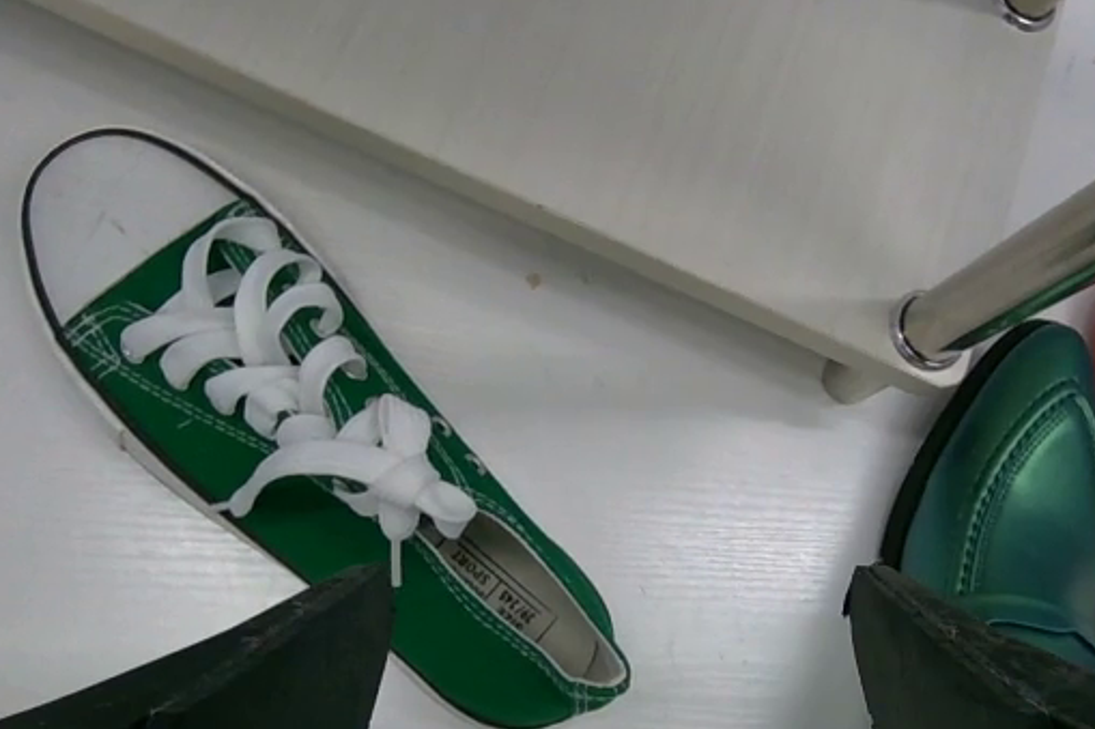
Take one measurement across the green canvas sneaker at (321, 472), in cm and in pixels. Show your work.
True size: about 27.1 cm
Edge pixels: (55, 152), (533, 727)
Size in pixels = sqrt((533 - 55)^2 + (727 - 152)^2) = 748 px
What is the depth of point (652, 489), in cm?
34.1
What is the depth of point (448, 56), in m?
0.280
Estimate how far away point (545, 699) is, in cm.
27.0
